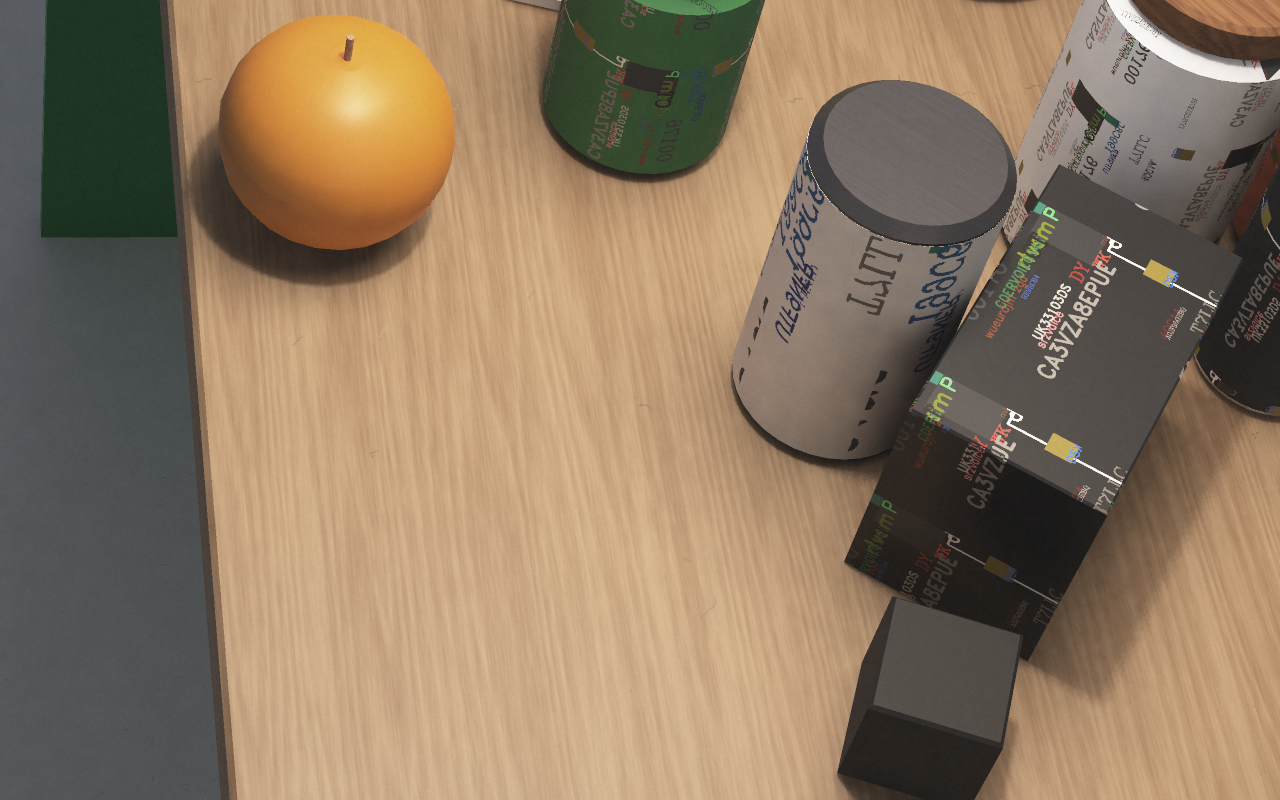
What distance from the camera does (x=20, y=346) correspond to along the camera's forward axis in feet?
6.629

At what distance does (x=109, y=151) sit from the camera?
2.015 meters

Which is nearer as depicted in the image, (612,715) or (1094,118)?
(612,715)

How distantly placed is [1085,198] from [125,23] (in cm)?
109.2

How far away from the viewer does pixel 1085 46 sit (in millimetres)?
967

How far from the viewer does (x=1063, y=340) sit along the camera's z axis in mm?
913

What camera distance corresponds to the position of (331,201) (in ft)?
3.105

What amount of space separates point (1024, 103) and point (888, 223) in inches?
8.97

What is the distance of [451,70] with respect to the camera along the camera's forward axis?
3.446 ft

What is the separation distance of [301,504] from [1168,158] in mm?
304

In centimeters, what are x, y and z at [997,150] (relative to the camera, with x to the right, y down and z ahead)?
(11.0, -7.7, 90.6)

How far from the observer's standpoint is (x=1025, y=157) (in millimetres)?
1023

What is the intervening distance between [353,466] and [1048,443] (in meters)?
0.222

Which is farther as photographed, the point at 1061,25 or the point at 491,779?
the point at 1061,25

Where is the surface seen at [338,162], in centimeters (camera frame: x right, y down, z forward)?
(-9.6, -7.6, 94.0)

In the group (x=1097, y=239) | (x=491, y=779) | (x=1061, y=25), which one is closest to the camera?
(x=491, y=779)

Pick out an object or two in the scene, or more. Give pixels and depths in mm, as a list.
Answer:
- block (931, 703): 878 mm

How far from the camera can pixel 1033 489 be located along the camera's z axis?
88.5 centimetres
